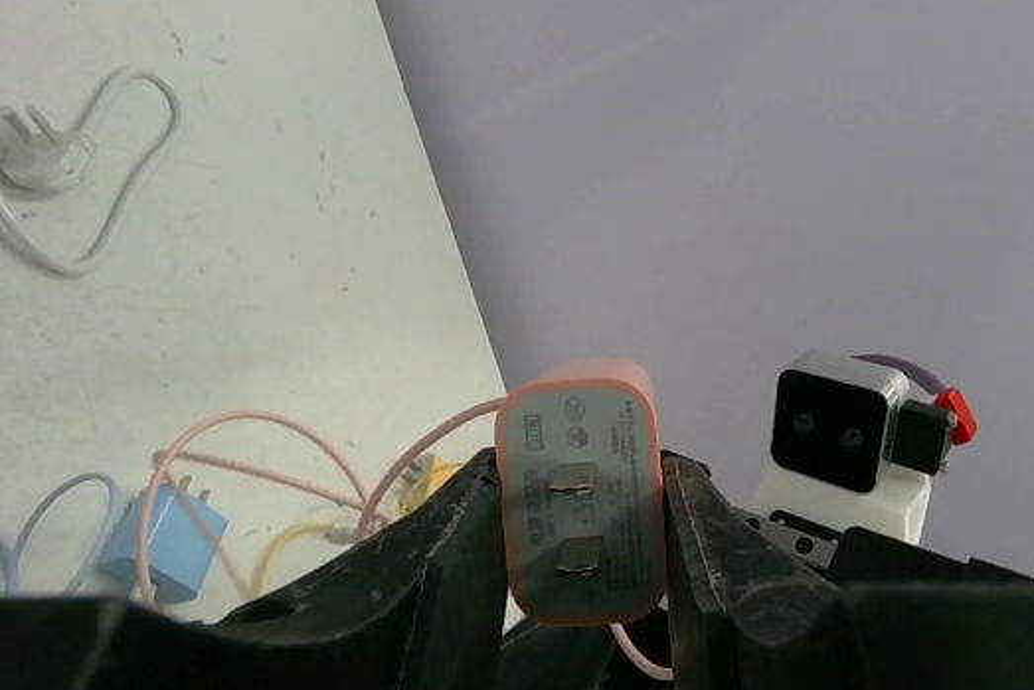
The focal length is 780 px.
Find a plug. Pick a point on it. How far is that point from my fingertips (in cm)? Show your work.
Where the fingertips would meet: pixel (590, 472), depth ≈ 14.9 cm
Plug: pixel (46, 159), depth ≈ 38.3 cm
Ahead = object depth - fingertip depth = 38.3 - 14.9 = 23.4 cm
Right of the fingertips ≈ -28.0 cm
Down from the fingertips ≈ -13.0 cm
Straight-line distance = sqrt(ahead^2 + right^2 + down^2) = sqrt(23.4^2 + (-28.0)^2 + (-13.0)^2) = 38.7 cm
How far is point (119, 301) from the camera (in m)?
0.41
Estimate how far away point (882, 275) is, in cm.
69.1
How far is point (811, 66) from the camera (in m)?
0.68
